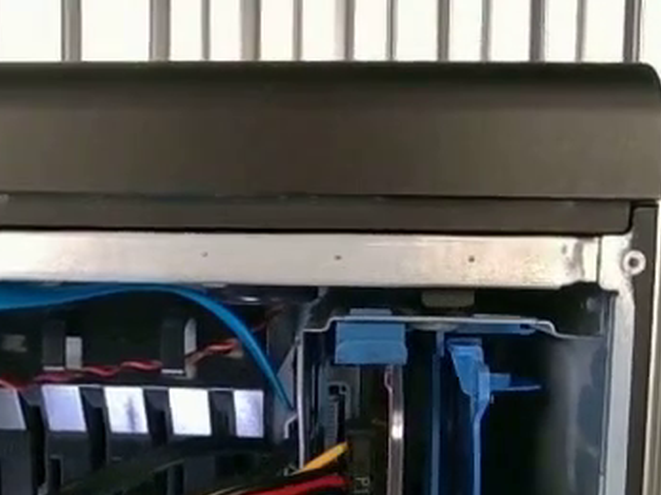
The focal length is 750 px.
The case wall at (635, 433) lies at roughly 0.16 meters from the camera.
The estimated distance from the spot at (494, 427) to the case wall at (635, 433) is 0.06 meters.
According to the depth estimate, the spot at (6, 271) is 0.16 meters from the camera.
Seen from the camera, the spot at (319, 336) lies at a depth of 0.18 meters.
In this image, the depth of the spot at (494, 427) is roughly 0.22 meters.
